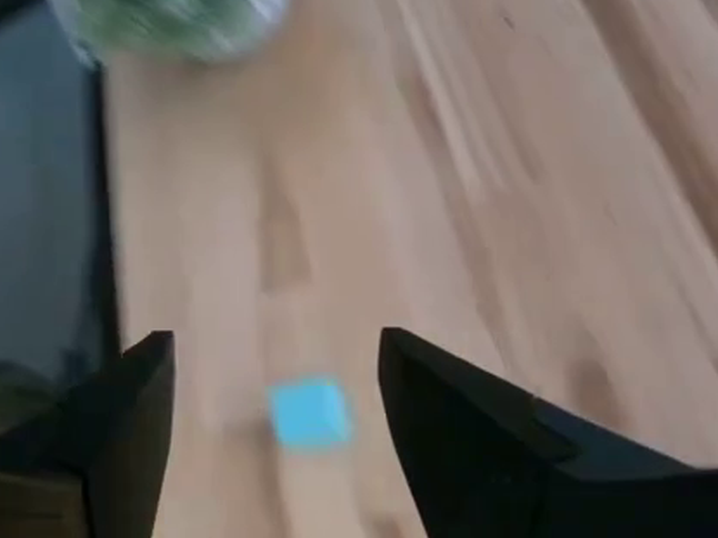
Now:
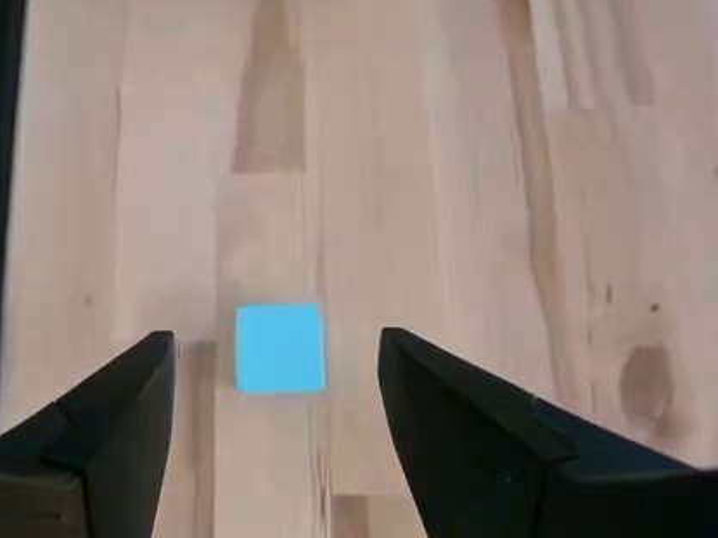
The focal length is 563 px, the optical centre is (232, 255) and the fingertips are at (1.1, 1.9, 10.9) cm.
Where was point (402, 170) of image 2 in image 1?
[378, 269]
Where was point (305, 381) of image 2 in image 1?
[332, 435]
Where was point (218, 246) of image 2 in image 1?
[261, 347]
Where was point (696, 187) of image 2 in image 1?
[595, 234]
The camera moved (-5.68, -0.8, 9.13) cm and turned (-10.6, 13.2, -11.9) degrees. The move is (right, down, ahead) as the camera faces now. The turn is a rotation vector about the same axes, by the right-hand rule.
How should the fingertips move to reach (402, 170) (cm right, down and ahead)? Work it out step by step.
Match in image 1: (378, 269)
Lens distortion: small
Without the rotation = (378, 269) rotated by (10.6, -13.2, 11.9) degrees = (251, 182)
Disparity in x = 251 - 402 = -151 px
Pixels from centre = 251 - 232 = 19 px
Depth = (focal length * move right - pixels from centre * move ahead) / disparity = (563 * (-5.68) - 19 * 9.13) / (-151) = (-3197.84 - 173.47) / (-151) = -3371.31 / (-151) = 22.3 cm
Right of the camera = (x - centre x) * depth / focal length = (402 - 232) * 22.3 / 563 = 6.7 cm
Down from the camera = (y - centre y) * depth / focal length = (170 - 255) * 22.3 / 563 = -3.4 cm
Offset = (right, down, depth) - fingertips = (6.7, -3.4, 22.3) - (1.1, 1.9, 10.9) = (5.6, -5.3, 11.4) cm
Between the fingers? no
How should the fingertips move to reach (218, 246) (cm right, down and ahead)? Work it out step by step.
Match in image 1: (261, 347)
Lens distortion: small
Without the rotation = (261, 347) rotated by (10.6, -13.2, 11.9) degrees = (122, 233)
Disparity in x = 122 - 218 = -96 px
Pixels from centre = 122 - 232 = -110 px
Depth = (focal length * move right - pixels from centre * move ahead) / disparity = (563 * (-5.68) - (-110) * 9.13) / (-96) = (-3197.84 - (-1004.3)) / (-96) = -2193.54 / (-96) = 22.8 cm
Right of the camera = (x - centre x) * depth / focal length = (218 - 232) * 22.8 / 563 = -0.6 cm
Down from the camera = (y - centre y) * depth / focal length = (246 - 255) * 22.8 / 563 = -0.4 cm
Offset = (right, down, depth) - fingertips = (-0.6, -0.4, 22.8) - (1.1, 1.9, 10.9) = (-1.7, -2.3, 11.9) cm
Between the fingers? no
